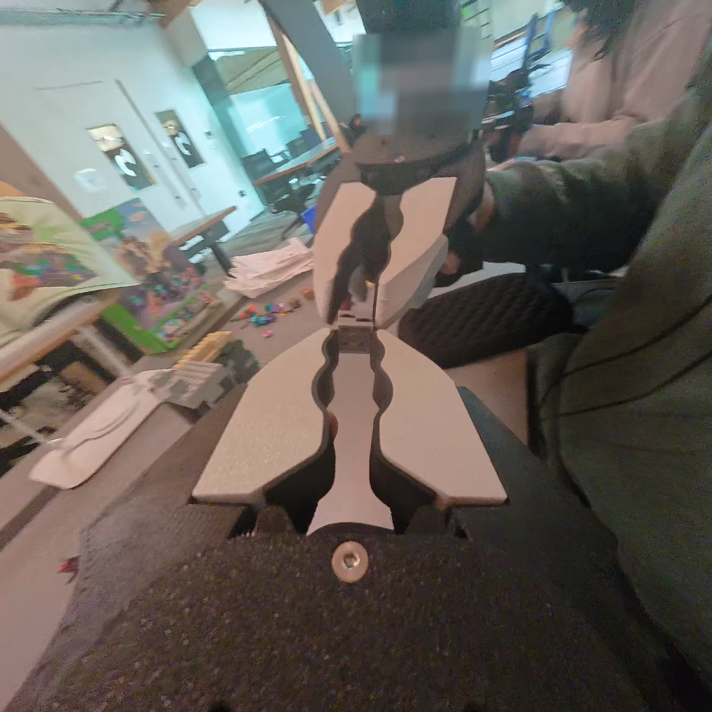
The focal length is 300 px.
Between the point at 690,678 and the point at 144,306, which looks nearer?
the point at 690,678

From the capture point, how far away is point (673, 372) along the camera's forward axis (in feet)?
0.502

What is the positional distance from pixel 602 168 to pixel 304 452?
0.338 m

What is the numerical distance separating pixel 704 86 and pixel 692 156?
0.251ft

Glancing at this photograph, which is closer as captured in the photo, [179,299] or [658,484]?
[658,484]

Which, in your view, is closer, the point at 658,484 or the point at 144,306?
the point at 658,484

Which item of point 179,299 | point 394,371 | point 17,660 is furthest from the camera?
point 179,299

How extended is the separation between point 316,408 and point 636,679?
7.2cm

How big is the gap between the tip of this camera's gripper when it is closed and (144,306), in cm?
63.1

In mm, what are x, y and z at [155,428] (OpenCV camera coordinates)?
(-296, 108, 441)

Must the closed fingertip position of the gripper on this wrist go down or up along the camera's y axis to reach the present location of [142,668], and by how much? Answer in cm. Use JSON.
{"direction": "down", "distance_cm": 4.9}

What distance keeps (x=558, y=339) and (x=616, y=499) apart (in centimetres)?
14.7

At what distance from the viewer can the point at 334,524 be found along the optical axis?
227mm

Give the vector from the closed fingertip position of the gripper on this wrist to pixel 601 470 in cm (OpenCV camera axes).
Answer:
(13.3, 7.1, 1.7)

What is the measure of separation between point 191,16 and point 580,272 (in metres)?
6.806

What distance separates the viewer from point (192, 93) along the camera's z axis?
4.947 m

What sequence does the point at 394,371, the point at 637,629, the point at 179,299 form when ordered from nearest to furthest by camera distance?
the point at 394,371 → the point at 637,629 → the point at 179,299

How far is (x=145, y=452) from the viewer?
406 mm

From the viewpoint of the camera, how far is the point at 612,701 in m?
0.037

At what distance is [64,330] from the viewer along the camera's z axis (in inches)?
16.85

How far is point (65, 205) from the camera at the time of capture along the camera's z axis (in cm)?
374.7

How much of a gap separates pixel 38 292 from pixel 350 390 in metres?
0.425

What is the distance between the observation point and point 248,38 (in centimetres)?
493.5

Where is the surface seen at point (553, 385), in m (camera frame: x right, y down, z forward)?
(0.157, 0.023, 0.237)

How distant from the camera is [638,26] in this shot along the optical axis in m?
0.624

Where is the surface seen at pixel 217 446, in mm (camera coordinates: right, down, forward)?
(-34, 22, 73)

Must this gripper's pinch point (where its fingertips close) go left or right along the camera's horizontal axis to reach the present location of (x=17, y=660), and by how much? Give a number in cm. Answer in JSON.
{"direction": "left", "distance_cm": 28.4}
